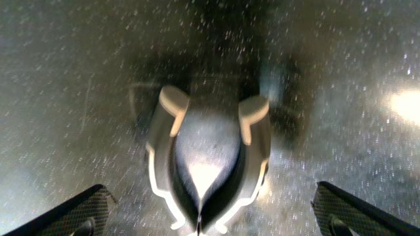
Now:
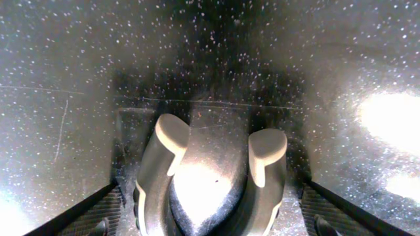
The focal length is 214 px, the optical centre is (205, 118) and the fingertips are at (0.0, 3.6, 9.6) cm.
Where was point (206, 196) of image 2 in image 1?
[207, 160]
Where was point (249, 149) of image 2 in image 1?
[239, 114]
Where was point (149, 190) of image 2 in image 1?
[157, 150]
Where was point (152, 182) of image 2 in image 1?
[159, 142]
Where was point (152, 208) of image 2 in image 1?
[160, 164]
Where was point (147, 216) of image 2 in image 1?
[157, 172]
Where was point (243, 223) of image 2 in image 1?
[239, 181]
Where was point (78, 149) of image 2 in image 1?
[99, 121]
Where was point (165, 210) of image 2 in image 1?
[171, 166]
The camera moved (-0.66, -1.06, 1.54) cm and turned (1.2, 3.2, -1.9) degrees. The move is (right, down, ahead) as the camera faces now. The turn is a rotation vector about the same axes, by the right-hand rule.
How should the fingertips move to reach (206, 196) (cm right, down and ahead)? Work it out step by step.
Match in image 1: (207, 160)
Lens distortion: small
With the camera's turn undone = (207, 160) rotated by (-1.2, -3.2, 1.9) degrees = (194, 165)
Disparity in y = 165 - 196 = -31 px
Pixels from centre = 165 - 118 = 47 px
Depth = (focal length × move down - pixels from centre × move ahead) / disparity = (214 × (-1.06) - 47 × 1.54) / (-31) = (-226.84 - 72.38) / (-31) = -299.22 / (-31) = 9.7 cm
Right of the camera = (x - centre x) × depth / focal length = (206 - 205) × 9.7 / 214 = 0.0 cm
Down from the camera = (y - centre y) × depth / focal length = (196 - 118) × 9.7 / 214 = 3.5 cm
From the fingertips = (right, down, depth) - fingertips = (0.0, 3.5, 9.7) - (0.0, 3.6, 9.6) = (0.0, -0.1, 0.1) cm
Between the fingers? yes
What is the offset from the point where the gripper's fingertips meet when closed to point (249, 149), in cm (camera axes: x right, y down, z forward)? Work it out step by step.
Match in image 1: (239, 114)
Lens distortion: small
With the camera's turn undone = (239, 114) rotated by (-1.2, -3.2, 1.9) degrees = (227, 119)
Disparity in y = 119 - 149 = -30 px
Pixels from centre = 119 - 118 = 1 px
Depth = (focal length × move down - pixels from centre × move ahead) / disparity = (214 × (-1.06) - 1 × 1.54) / (-30) = (-226.84 - 1.54) / (-30) = -228.38 / (-30) = 7.6 cm
Right of the camera = (x - centre x) × depth / focal length = (249 - 205) × 7.6 / 214 = 1.6 cm
Down from the camera = (y - centre y) × depth / focal length = (149 - 118) × 7.6 / 214 = 1.1 cm
From the fingertips = (right, down, depth) - fingertips = (1.6, 1.1, 7.6) - (0.0, 3.6, 9.6) = (1.6, -2.5, -2.0) cm
Between the fingers? no
